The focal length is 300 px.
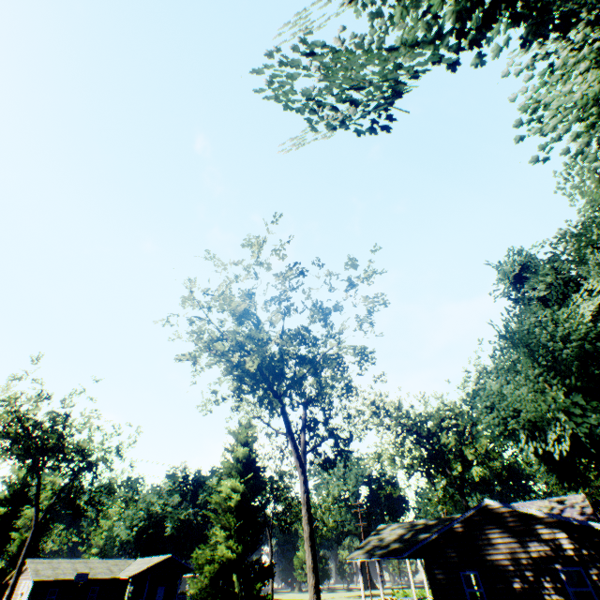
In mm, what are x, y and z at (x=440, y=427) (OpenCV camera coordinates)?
(20206, 18314, 43250)

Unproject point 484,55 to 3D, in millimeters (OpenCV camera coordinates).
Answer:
(4495, -5959, 7320)

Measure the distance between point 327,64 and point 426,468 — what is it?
51.0m

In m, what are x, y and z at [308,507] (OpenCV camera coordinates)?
(0.52, 12.06, 17.42)

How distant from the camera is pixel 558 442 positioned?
22109mm

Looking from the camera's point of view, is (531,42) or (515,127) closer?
(531,42)

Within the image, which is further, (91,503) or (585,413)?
(91,503)

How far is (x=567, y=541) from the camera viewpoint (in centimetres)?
1551

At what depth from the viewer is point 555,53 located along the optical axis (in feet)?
37.0

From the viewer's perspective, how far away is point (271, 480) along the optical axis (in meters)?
50.8

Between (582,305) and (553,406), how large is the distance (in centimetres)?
772

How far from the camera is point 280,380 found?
64.1ft

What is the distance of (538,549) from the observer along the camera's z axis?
52.6ft

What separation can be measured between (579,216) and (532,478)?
275ft

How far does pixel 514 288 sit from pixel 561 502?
4248 cm

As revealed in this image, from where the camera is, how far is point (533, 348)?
18562 millimetres

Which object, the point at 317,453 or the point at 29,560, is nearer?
the point at 317,453

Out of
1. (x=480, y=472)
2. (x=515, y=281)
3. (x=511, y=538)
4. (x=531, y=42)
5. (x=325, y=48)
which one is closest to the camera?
(x=531, y=42)

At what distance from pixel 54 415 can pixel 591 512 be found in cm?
6966

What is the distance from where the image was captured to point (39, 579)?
37281mm

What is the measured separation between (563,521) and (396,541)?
1085 cm

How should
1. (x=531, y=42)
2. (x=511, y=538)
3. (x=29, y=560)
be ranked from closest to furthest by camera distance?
(x=531, y=42) → (x=511, y=538) → (x=29, y=560)

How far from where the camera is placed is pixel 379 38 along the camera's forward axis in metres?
9.42
